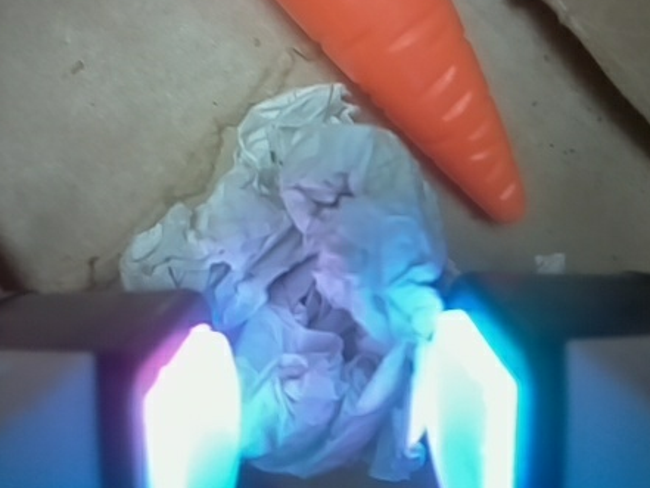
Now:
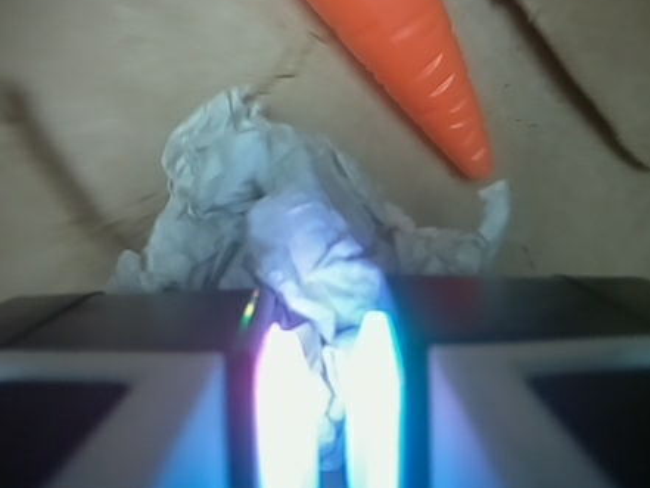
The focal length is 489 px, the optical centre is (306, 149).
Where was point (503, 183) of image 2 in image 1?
[539, 225]
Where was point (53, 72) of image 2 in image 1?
out of view
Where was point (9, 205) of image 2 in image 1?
out of view
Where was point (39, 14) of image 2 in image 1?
out of view
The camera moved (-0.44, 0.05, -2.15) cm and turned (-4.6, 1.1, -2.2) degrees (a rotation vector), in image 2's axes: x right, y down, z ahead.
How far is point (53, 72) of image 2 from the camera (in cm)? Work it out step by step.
Same point in image 1: out of view, so can't triangulate
Estimated depth ≈ 10.3 cm
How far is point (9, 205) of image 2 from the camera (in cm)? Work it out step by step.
Same point in image 1: out of view, so can't triangulate
Estimated depth ≈ 9.7 cm
